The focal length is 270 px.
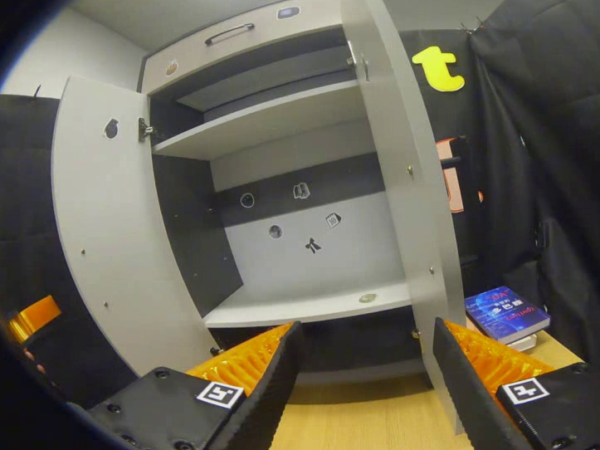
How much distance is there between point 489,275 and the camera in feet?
2.893

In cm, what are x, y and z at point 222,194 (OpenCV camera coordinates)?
(-23.8, -10.0, 78.6)

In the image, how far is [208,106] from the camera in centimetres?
68.7

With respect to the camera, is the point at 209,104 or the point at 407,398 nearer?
the point at 407,398

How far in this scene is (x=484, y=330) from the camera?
51.9 cm

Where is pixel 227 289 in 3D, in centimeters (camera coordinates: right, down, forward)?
(-21.8, 21.0, 74.6)

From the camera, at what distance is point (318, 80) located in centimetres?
63.5

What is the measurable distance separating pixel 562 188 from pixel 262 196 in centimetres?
100.2

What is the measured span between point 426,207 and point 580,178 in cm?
82.5

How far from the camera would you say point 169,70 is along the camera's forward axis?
1.502ft

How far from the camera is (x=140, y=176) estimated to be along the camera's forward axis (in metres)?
0.467

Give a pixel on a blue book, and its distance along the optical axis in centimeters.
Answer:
[508,313], 51.3 centimeters

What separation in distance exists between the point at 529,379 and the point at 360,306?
460mm

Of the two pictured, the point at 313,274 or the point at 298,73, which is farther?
the point at 313,274

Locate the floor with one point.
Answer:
(365, 440)

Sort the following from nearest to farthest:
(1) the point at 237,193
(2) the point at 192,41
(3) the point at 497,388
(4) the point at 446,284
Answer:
(3) the point at 497,388
(4) the point at 446,284
(2) the point at 192,41
(1) the point at 237,193

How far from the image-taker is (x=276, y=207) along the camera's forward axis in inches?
30.09

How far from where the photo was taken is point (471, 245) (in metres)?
0.879

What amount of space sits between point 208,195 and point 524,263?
3.960ft
